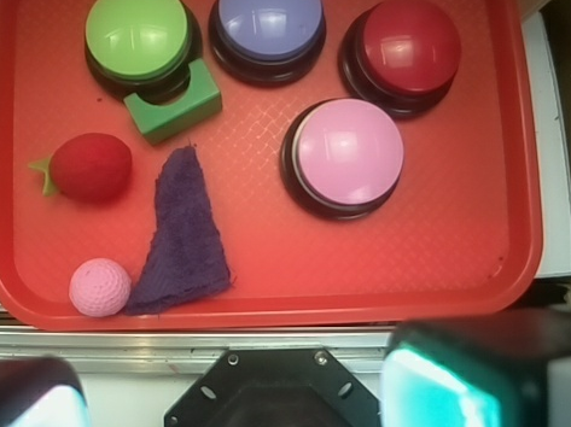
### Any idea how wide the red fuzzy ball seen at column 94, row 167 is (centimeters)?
5.7 cm

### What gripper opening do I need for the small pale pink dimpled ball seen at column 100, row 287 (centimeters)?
3.9 cm

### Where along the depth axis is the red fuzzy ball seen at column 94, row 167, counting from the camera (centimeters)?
25.8 cm

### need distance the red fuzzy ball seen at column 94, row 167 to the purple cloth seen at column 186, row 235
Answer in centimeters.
7.6 cm

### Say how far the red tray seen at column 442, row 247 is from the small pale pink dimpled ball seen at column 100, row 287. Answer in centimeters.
24.3 cm

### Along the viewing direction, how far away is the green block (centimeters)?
27.2 cm

